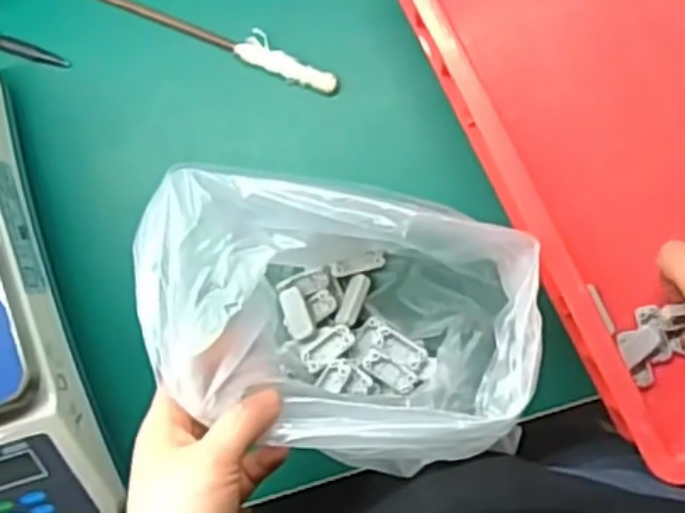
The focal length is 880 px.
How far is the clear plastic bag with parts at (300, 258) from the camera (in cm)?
48.7
